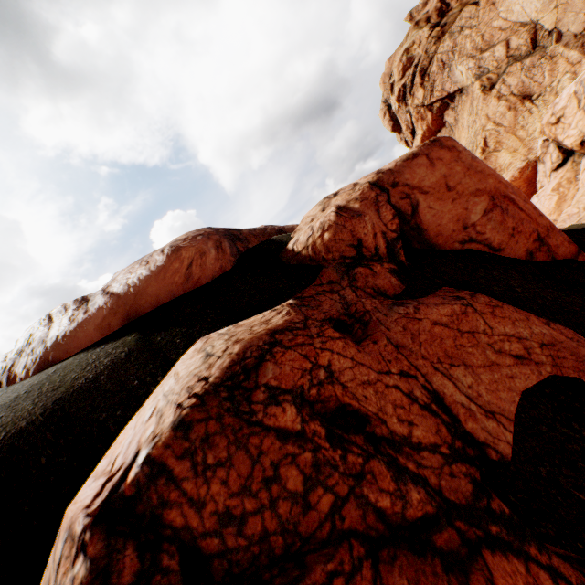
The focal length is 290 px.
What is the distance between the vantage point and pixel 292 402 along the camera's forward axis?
9.86ft

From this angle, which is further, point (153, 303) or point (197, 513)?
point (153, 303)

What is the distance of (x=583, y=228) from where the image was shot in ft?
34.4

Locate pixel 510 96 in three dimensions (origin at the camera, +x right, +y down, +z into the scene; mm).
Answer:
(18633, -16758, 25000)

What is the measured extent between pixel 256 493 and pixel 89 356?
4.72m

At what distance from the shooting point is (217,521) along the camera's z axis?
252cm

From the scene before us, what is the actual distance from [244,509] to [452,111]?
130 ft

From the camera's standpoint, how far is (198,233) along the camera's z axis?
8.87 metres

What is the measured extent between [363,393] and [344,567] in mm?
1604

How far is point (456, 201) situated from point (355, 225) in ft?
9.18

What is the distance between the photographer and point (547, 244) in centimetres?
709

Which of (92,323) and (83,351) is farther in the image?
(92,323)

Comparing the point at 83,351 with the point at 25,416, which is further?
the point at 83,351

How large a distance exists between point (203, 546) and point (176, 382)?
1.64 meters

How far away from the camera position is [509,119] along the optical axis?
2512 cm

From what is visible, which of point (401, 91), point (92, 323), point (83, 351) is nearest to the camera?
point (83, 351)

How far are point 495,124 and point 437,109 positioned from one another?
8.20 m

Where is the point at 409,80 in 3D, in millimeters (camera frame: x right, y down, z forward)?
(13415, -24167, 33406)

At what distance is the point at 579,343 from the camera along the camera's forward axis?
4902 mm

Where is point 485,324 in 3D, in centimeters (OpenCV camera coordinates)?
(322, 54, 487)

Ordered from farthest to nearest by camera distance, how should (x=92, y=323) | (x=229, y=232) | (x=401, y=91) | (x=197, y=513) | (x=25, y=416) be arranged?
(x=401, y=91) → (x=229, y=232) → (x=92, y=323) → (x=25, y=416) → (x=197, y=513)

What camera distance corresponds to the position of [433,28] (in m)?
31.6

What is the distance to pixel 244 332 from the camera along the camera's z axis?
410cm
